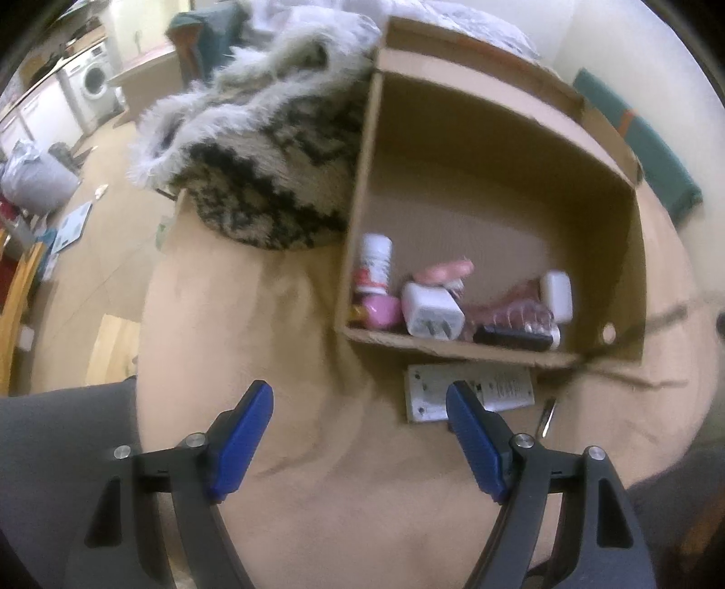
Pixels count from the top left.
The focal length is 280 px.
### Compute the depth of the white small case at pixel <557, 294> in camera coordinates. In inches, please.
9.2 in.

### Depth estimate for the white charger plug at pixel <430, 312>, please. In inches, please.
7.8 in.

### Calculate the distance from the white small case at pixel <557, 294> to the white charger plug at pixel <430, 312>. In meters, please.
0.156 m.

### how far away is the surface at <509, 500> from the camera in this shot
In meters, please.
0.047 m.

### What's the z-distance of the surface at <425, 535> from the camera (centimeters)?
16.4 cm.

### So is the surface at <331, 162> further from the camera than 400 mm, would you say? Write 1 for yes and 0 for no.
0

